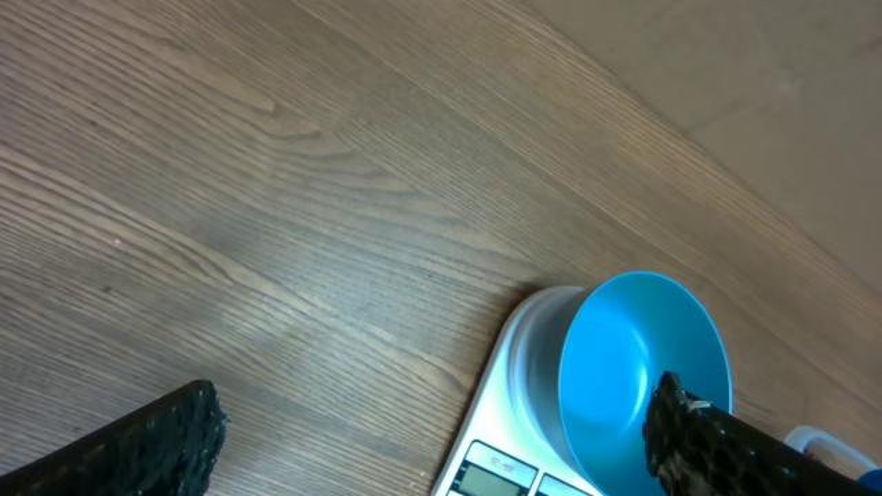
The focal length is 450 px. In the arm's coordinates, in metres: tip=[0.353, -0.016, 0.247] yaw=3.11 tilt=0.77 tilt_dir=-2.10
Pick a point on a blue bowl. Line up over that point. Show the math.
Blue bowl: at (641, 335)
Spot straight below the gripper: (290, 359)
Offset right in the picture ~ 0.291 m
Offset up in the picture ~ 0.020 m
Picture right, in the arm's axes = (cos(yaw), sin(yaw)) = (cos(3.11), sin(3.11)) = (-1.000, 0.032)
Picture up, in the arm's axes = (-sin(yaw), cos(yaw)) = (-0.032, -1.000)
Move = offset right * picture right + offset up * picture up = 0.291 * (-1.000, 0.032) + 0.020 * (-0.032, -1.000) = (-0.292, -0.011) m
Goal = tip + move = (0.353, -0.016) + (-0.292, -0.011) = (0.061, -0.027) m
Length of the move = sqrt((-0.292)**2 + (-0.011)**2) = 0.292 m
Lined up before the move (within 0.02 m)? 0.292 >= 0.02, so no
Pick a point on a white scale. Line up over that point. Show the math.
White scale: at (506, 462)
Spot straight below the gripper: (290, 359)
Offset right in the picture ~ 0.168 m
Offset up in the picture ~ -0.081 m
Picture right, in the arm's axes = (cos(yaw), sin(yaw)) = (cos(3.11), sin(3.11)) = (-1.000, 0.032)
Picture up, in the arm's axes = (-sin(yaw), cos(yaw)) = (-0.032, -1.000)
Move = offset right * picture right + offset up * picture up = 0.168 * (-1.000, 0.032) + (-0.081) * (-0.032, -1.000) = (-0.165, 0.086) m
Goal = tip + move = (0.353, -0.016) + (-0.165, 0.086) = (0.188, 0.070) m
Length of the move = sqrt((-0.165)**2 + 0.086**2) = 0.186 m
Lined up before the move (within 0.02 m)? 0.186 >= 0.02, so no
